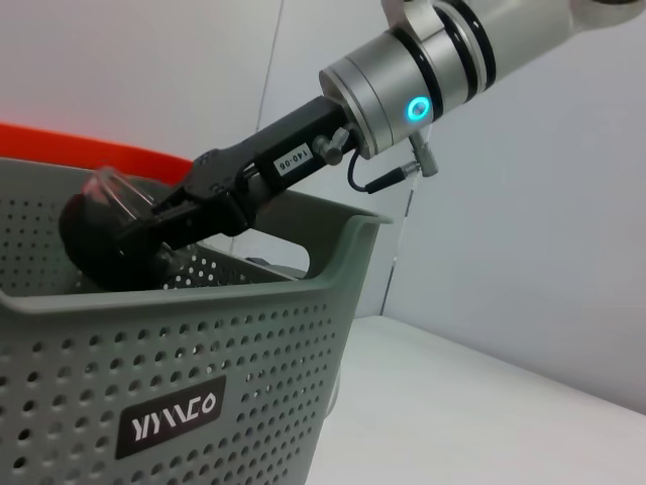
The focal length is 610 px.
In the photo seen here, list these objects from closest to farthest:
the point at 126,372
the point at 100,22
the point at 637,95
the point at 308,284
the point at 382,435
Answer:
1. the point at 126,372
2. the point at 308,284
3. the point at 100,22
4. the point at 382,435
5. the point at 637,95

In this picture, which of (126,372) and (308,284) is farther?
(308,284)

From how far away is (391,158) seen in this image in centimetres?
88.0

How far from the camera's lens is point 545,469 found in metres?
0.549

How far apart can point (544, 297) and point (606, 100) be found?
274 mm

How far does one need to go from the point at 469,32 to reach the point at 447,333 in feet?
2.155

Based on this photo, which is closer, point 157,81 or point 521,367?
point 157,81

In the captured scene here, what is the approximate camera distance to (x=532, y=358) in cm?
86.5

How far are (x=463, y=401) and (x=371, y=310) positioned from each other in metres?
0.307

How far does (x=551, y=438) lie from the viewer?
2.062ft

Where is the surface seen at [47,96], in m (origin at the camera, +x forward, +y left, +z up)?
(0.449, 0.194, 0.109)

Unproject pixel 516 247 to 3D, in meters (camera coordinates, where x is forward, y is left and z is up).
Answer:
(0.878, -0.284, 0.000)

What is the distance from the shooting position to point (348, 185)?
805 mm

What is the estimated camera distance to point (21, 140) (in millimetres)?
433

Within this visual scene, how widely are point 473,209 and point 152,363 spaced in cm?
73.9

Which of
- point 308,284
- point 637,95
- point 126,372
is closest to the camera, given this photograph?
point 126,372

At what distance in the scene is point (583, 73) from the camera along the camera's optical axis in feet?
2.736

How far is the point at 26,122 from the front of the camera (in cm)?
44.2

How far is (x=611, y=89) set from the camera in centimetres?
81.6

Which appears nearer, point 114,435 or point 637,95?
point 114,435

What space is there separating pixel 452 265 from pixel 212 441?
2.268 feet

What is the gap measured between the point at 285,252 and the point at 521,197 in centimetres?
36.5

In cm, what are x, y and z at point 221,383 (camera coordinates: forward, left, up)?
(28.0, 4.3, -6.2)
